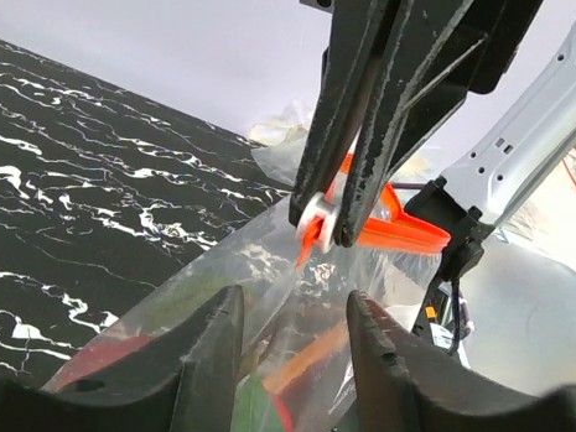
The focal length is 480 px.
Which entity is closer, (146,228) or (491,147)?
(491,147)

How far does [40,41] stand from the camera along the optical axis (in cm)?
71.1

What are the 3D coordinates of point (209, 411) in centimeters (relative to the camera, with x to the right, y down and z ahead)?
(-1.5, 3.9, 9.4)

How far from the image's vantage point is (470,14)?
0.14m

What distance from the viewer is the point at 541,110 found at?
1.413 feet

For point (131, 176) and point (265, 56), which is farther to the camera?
point (265, 56)

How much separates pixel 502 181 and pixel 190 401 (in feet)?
1.41

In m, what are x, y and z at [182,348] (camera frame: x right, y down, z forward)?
(-0.021, 0.026, 0.094)

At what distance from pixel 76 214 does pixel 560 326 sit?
65.5 cm

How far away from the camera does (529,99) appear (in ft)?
1.44

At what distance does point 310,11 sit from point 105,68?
0.991 ft

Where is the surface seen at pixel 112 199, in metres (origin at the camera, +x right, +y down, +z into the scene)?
(-0.180, -0.016, 0.500)

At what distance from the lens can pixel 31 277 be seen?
38.9cm

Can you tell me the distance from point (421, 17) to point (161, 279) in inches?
14.75

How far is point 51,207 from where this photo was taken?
1.503 feet

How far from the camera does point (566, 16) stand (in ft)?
2.25

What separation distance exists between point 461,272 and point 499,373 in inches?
5.75

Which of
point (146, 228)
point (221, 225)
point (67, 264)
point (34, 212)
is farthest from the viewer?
point (221, 225)

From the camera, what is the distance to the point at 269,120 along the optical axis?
64.2 cm

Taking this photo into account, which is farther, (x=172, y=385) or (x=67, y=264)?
(x=67, y=264)

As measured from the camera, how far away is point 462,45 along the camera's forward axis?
0.15 m

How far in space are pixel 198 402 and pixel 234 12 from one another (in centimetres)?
68.0

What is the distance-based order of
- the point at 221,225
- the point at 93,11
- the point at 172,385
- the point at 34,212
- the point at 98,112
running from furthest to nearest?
the point at 93,11, the point at 98,112, the point at 221,225, the point at 34,212, the point at 172,385
